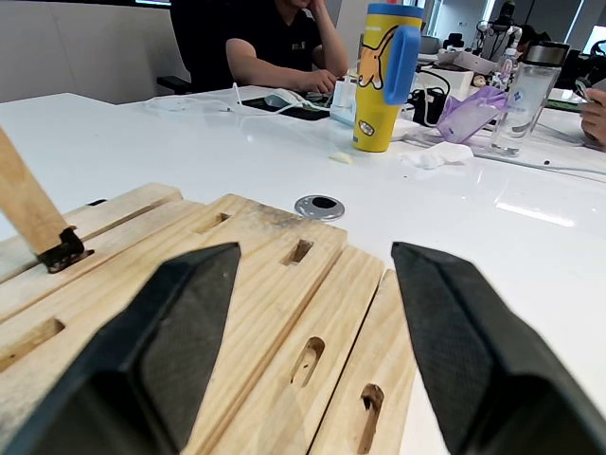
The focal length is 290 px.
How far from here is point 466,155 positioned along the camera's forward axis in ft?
1.646

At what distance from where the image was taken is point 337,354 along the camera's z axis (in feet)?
0.509

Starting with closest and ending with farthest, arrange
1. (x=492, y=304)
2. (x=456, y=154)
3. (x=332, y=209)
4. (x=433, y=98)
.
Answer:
(x=492, y=304) < (x=332, y=209) < (x=456, y=154) < (x=433, y=98)

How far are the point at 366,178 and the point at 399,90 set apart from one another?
0.142 m

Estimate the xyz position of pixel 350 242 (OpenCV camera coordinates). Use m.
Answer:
(0.045, 0.000, 0.292)

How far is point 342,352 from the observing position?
15.6cm

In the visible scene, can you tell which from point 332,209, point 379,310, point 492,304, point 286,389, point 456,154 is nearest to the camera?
point 492,304

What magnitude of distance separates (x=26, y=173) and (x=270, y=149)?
14.39 inches

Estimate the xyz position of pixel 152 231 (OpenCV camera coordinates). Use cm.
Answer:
(-12.5, -0.8, 23.4)

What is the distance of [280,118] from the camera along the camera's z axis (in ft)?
2.190

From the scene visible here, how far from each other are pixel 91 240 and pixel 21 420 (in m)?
0.133

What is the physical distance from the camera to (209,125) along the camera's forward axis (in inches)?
22.78

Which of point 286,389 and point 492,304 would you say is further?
point 286,389

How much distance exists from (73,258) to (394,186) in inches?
14.44

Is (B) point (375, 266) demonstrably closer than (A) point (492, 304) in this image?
No

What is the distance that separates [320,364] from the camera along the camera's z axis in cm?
14.9

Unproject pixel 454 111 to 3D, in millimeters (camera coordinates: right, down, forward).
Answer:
(283, -250, 553)

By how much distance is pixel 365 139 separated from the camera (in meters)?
0.516

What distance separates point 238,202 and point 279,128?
0.372 meters

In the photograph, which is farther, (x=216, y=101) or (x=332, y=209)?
(x=216, y=101)

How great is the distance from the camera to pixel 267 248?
8.87 inches

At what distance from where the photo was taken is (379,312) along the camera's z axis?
0.183 meters

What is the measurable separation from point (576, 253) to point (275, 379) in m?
0.346
